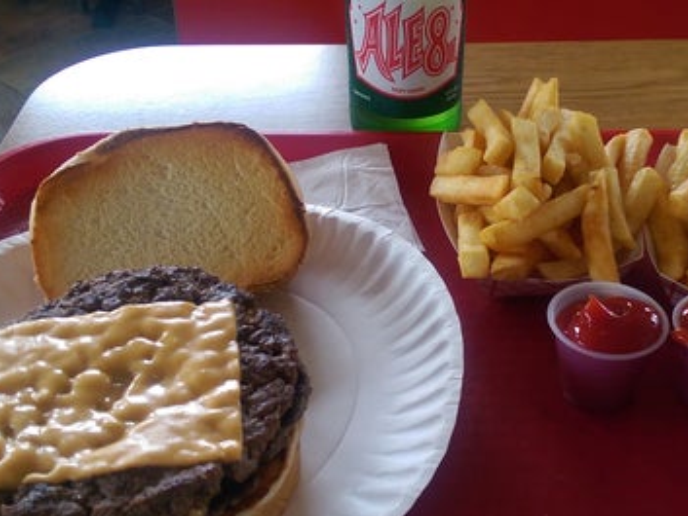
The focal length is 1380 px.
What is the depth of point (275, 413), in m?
0.488
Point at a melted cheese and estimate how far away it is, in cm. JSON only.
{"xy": [100, 396], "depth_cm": 49.0}
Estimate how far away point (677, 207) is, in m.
0.604
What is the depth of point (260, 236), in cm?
61.9
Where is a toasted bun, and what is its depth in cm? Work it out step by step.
Pixel: (170, 209)
Edge pixels: (32, 217), (301, 201)
Size in pixels = √((301 − 32)² + (217 − 201)²) = 269 px
Real size ≈ 12.2 cm
Depth = focal length × real size ÷ size in pixels = 1380 × 12.2 ÷ 269 = 62.6 cm
